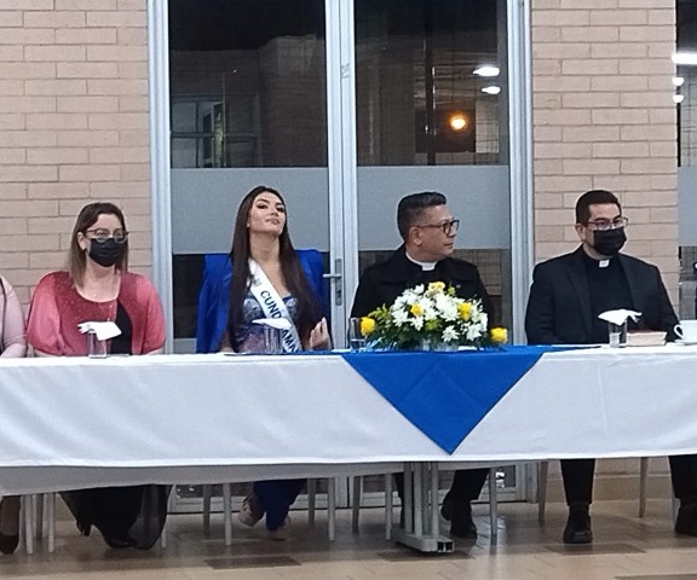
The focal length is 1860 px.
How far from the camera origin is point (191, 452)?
23.5 ft

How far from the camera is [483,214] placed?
9.18m

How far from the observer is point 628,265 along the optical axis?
8.25m

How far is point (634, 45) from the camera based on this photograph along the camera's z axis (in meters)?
9.05

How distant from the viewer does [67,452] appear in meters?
7.09

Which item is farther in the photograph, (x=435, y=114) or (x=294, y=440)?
(x=435, y=114)

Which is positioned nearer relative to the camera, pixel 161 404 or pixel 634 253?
pixel 161 404

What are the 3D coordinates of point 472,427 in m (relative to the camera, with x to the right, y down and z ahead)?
(0.48, 0.53, 7.22)

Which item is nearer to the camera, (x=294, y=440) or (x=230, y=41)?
(x=294, y=440)

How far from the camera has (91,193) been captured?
8728 millimetres

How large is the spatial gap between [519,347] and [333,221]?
65.2 inches

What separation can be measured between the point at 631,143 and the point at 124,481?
3191 mm

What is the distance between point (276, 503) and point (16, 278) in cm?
173

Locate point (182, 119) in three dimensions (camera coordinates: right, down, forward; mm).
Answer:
(-802, -826, 8966)

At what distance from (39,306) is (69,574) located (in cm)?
126

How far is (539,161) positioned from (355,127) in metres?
0.91

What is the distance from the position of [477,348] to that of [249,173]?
2100 mm

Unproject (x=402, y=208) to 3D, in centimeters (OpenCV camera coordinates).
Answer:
(24, -36, 814)

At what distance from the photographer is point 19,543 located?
795 centimetres

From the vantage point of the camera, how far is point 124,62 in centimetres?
874

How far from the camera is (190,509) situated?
29.5 feet
